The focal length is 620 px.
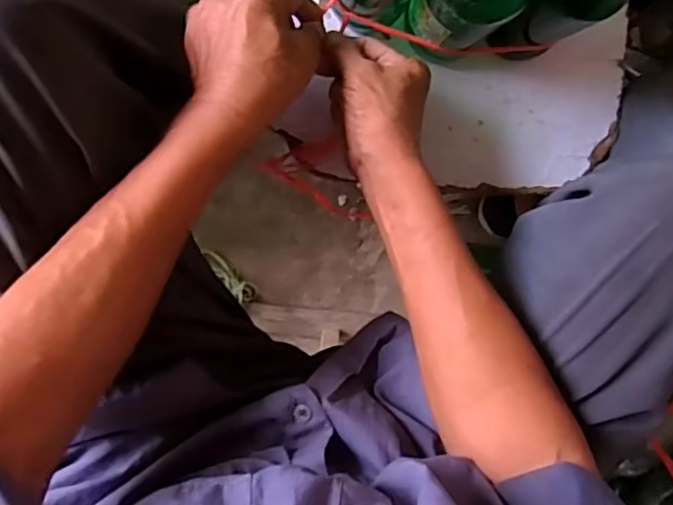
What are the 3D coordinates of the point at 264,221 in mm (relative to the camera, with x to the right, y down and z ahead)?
(-88, -42, 811)

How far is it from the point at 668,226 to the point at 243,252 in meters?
0.56

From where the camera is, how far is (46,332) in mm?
337

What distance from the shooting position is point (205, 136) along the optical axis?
1.267ft

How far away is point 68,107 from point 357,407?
0.843 ft

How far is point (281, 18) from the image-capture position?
0.41 metres

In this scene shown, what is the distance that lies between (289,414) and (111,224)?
0.16 metres

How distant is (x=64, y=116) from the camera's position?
0.37 metres

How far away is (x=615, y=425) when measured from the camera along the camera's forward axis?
1.256 feet

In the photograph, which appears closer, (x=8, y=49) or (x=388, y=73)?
(x=8, y=49)

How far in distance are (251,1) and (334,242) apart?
460 millimetres

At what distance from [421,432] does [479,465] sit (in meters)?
0.06

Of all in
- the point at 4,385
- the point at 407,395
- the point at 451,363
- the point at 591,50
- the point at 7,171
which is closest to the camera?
the point at 4,385

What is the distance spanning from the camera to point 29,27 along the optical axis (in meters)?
0.35

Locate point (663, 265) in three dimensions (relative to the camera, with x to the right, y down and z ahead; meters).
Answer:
(0.199, 0.009, 0.356)

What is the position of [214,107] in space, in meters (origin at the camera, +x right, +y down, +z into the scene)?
(-0.075, -0.092, 0.396)

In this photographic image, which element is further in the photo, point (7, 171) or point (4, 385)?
point (7, 171)

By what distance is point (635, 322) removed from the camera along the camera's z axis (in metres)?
0.37

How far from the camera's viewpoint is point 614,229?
378 millimetres

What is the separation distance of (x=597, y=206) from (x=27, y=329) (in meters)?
0.34

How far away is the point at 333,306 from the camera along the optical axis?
831mm

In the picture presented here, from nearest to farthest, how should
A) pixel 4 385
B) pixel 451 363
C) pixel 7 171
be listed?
pixel 4 385
pixel 7 171
pixel 451 363

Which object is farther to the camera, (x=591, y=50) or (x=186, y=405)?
(x=591, y=50)
